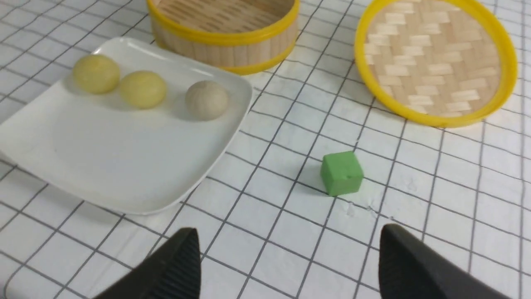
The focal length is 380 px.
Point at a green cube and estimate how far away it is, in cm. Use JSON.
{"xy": [342, 172], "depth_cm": 38.4}
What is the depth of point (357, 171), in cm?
38.5
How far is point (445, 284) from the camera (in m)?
0.083
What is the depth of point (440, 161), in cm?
44.5
